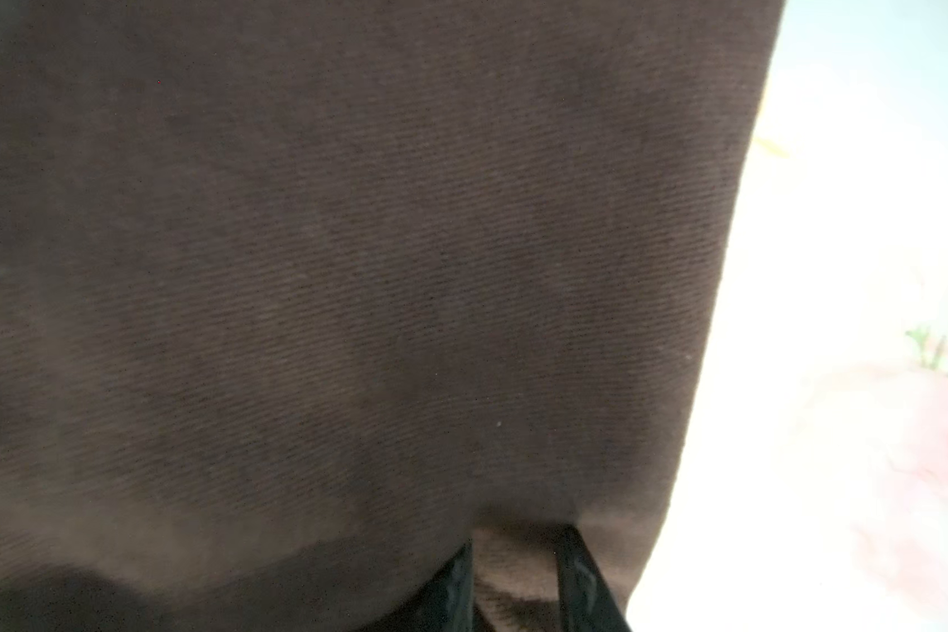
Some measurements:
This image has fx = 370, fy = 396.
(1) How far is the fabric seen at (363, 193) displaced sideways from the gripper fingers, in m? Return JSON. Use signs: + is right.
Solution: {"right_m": -0.025}
